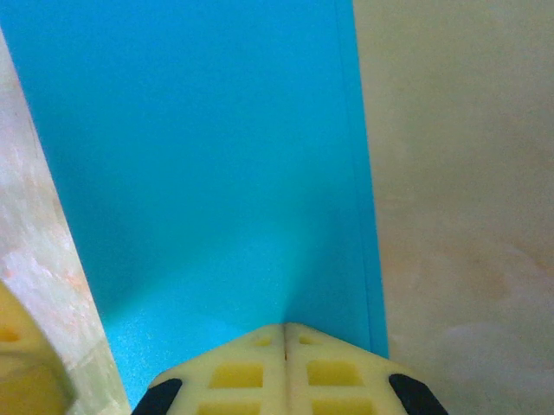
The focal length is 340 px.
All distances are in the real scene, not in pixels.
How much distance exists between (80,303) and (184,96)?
0.173m

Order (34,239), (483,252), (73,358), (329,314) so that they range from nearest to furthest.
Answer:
(483,252) < (329,314) < (34,239) < (73,358)

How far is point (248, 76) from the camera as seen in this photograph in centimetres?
7.3

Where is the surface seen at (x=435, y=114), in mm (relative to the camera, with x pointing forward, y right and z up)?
(56, 26, 16)

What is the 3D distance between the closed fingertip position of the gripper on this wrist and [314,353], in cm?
2.1

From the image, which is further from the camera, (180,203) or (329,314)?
(180,203)

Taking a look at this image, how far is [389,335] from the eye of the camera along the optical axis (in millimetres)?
75

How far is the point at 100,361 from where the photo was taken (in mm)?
214

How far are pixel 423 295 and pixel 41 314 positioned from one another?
316 millimetres

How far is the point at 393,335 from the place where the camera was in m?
0.074

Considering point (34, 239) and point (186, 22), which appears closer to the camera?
point (186, 22)

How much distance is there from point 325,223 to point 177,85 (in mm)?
52

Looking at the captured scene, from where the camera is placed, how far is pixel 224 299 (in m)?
0.105

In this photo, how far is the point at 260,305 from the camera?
0.096m

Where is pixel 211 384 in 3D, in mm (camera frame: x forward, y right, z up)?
(65, -13, -34)

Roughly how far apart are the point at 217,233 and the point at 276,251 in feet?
0.068

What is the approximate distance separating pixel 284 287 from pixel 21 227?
0.233 meters

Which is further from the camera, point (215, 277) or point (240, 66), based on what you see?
point (215, 277)

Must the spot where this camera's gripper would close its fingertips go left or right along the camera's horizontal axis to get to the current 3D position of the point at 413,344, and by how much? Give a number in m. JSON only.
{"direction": "right", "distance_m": 0.027}

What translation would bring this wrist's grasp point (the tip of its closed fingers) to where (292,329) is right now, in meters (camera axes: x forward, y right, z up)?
(-0.008, 0.001, 0.006)

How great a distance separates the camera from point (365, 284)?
74mm

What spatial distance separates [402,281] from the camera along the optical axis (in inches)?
2.71

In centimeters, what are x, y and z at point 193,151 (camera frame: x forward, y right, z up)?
(9.1, -2.3, 1.5)

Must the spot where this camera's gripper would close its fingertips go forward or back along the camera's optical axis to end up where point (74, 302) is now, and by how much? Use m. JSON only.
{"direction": "forward", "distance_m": 0.115}

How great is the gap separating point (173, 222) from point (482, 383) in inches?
3.56

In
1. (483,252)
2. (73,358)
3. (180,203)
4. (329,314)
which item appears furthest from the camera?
(73,358)

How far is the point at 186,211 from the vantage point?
0.102 metres
